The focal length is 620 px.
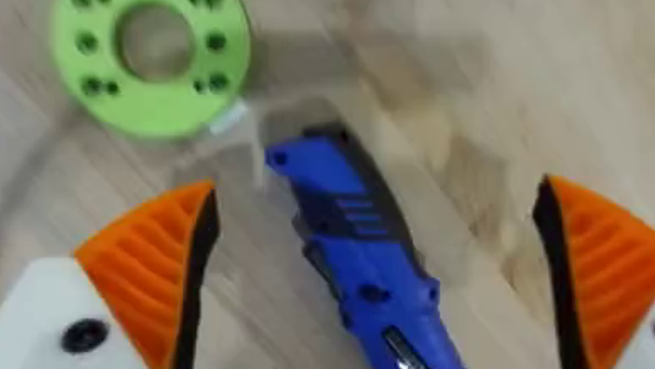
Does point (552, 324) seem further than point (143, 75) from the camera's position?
Yes

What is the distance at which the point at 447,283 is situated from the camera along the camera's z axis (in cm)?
36.8

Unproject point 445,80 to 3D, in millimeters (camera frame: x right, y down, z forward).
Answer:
(66, -58, 340)

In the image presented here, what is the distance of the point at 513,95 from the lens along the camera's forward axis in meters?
0.349

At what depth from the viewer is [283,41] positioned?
0.321m

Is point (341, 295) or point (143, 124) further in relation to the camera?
point (341, 295)

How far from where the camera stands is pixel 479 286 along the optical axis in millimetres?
371

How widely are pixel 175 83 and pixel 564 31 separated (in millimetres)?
216

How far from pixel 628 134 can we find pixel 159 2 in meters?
0.277

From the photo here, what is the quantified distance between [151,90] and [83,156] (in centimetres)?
5.4

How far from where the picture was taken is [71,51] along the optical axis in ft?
0.945

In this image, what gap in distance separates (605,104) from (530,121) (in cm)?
4.9

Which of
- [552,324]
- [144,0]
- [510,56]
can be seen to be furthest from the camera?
[552,324]

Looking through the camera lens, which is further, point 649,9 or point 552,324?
point 552,324

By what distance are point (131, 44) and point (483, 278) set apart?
0.236 metres

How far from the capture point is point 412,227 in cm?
35.6

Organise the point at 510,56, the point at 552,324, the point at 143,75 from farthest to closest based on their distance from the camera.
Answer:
the point at 552,324 > the point at 510,56 > the point at 143,75

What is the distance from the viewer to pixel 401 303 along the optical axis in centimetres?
31.4

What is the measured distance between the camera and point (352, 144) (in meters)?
0.311

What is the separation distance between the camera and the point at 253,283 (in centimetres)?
34.8

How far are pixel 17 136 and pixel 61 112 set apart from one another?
24mm

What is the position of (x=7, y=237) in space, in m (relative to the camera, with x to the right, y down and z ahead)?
(-0.160, 0.027, 0.322)

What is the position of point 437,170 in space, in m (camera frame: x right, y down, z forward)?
(0.063, -0.008, 0.351)
